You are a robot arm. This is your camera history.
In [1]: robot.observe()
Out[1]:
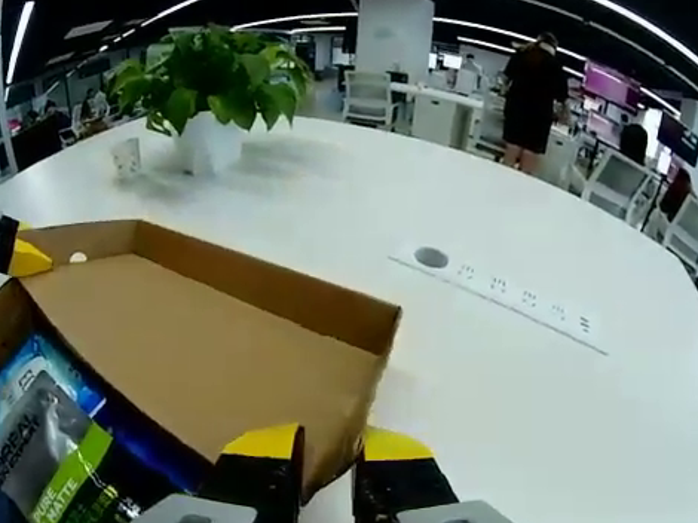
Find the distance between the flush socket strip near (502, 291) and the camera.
approximately 33.6 cm
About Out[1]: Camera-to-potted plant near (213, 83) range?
approximately 41.4 cm
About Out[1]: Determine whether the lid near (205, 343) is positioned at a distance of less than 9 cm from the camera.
no
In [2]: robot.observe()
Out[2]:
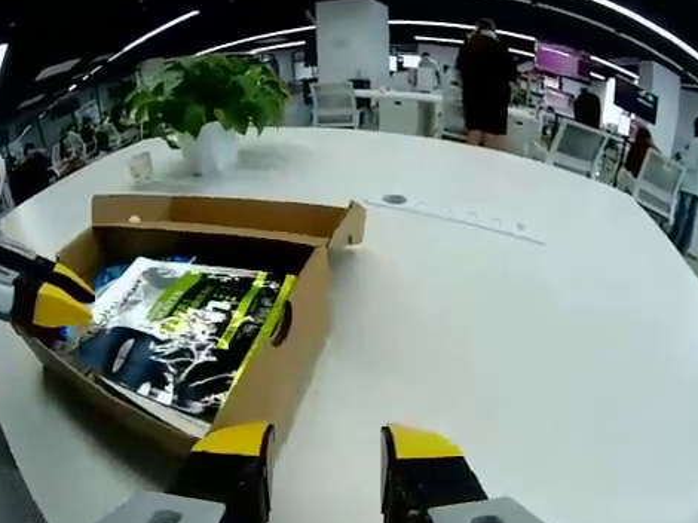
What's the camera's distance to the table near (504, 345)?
approximately 25.6 cm
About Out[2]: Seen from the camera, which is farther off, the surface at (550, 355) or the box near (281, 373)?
the surface at (550, 355)
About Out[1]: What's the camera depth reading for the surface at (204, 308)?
approximately 22.9 cm
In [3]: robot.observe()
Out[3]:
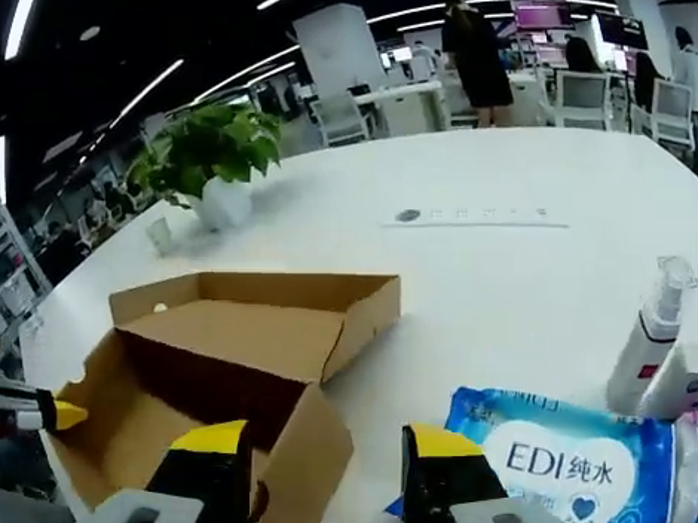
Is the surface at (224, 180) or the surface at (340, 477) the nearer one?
the surface at (340, 477)
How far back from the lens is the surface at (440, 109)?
approximately 289.7 cm
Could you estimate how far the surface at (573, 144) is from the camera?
approximately 60.6 cm
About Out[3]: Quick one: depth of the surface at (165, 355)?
approximately 26.0 cm
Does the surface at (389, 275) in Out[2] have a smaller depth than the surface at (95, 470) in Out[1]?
no
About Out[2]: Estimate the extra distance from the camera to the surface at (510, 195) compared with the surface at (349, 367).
approximately 32.5 cm
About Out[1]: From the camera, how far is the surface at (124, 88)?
approximately 38.4 cm
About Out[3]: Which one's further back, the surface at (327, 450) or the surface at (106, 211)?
the surface at (106, 211)
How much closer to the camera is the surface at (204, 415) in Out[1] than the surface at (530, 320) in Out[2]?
15.7 cm
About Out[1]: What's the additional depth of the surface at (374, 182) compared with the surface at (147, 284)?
approximately 32.0 cm
